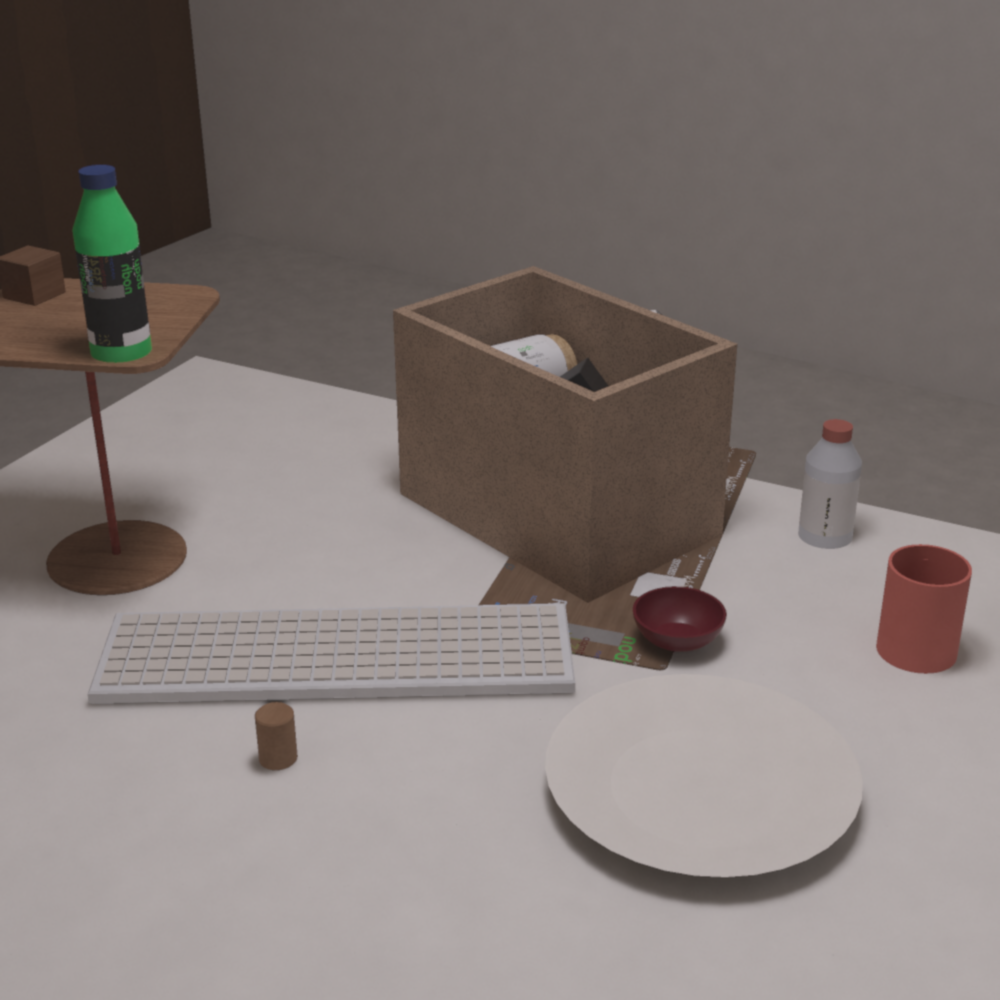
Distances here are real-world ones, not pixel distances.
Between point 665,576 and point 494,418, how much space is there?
23.7 centimetres

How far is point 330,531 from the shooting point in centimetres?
160.1

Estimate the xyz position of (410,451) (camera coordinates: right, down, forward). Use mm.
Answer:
(-98, -53, 1625)

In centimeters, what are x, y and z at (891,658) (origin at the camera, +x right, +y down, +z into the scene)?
(36.2, 14.7, 137.9)

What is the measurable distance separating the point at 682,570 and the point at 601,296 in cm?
30.8

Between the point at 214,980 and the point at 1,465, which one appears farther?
the point at 1,465

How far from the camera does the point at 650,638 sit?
1381 millimetres

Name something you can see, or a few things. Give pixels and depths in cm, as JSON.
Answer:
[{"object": "mug", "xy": [923, 609], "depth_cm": 133.8}]

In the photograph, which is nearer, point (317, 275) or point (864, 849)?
point (864, 849)

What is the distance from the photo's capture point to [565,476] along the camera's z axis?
143.3cm

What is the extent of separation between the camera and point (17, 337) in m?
1.38

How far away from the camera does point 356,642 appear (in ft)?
4.55

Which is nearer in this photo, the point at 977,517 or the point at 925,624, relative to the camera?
the point at 925,624

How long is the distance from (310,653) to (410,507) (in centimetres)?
31.8

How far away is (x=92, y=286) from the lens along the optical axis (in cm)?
129.7

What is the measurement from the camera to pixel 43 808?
1210 mm

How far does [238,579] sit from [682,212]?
9.113 ft

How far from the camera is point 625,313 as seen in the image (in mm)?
1570
